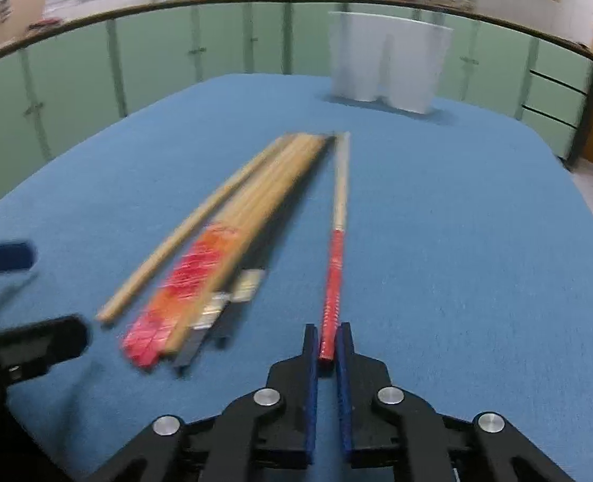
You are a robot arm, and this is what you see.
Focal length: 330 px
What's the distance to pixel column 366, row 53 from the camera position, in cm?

around 35.9 cm

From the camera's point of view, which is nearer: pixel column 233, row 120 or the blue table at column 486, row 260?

the blue table at column 486, row 260

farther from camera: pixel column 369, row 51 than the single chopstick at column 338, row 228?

yes

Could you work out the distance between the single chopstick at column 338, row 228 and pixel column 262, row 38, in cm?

around 217.5 cm

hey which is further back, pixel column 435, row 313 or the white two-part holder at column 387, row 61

the white two-part holder at column 387, row 61

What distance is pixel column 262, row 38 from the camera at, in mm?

around 1870 mm

